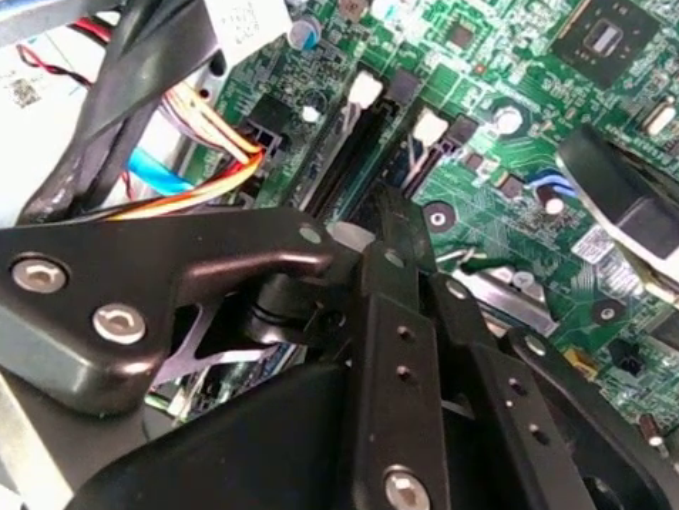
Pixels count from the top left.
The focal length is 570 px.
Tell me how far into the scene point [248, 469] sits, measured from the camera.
About 67 mm
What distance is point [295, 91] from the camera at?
About 170 mm
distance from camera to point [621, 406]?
About 230 mm
